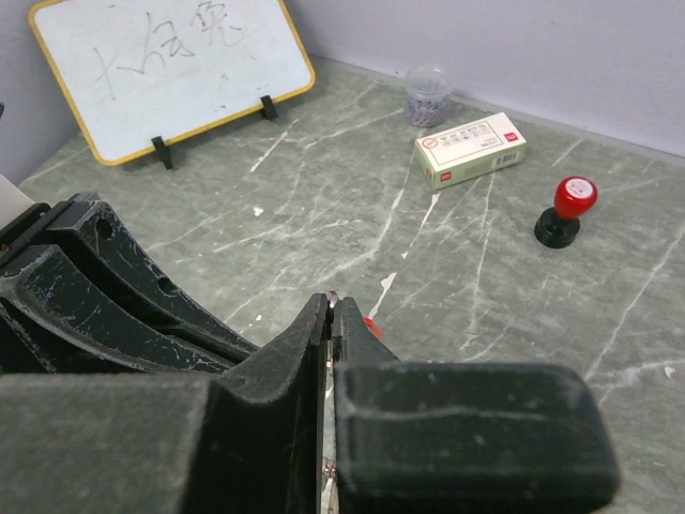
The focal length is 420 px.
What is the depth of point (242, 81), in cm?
55.1
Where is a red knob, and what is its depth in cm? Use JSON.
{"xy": [576, 195], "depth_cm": 38.2}
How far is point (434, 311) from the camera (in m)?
0.415
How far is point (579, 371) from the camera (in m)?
0.374
